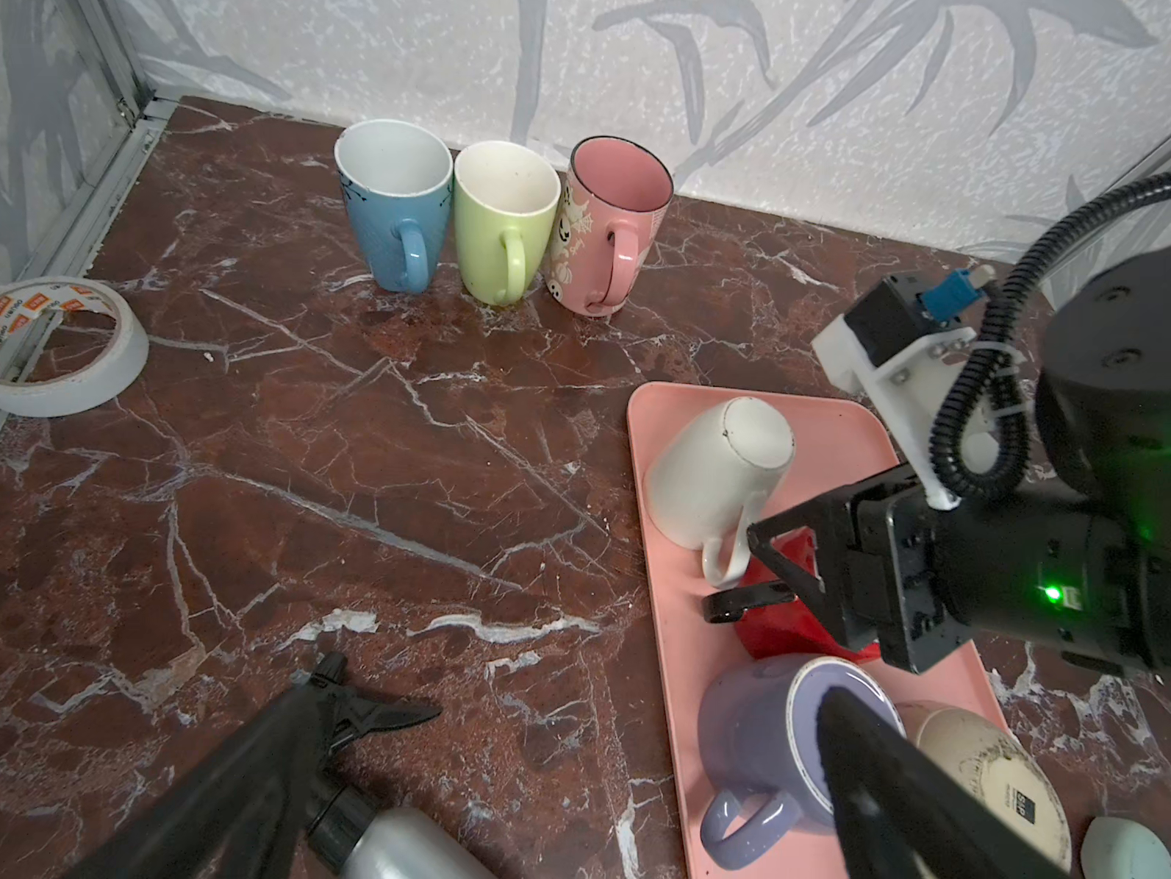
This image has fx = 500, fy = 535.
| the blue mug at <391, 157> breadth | 8 cm |
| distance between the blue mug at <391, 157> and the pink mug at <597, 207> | 17 cm |
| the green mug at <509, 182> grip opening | 8 cm |
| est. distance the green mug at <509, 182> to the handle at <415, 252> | 13 cm |
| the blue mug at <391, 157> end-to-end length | 13 cm |
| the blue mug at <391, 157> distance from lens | 39 cm |
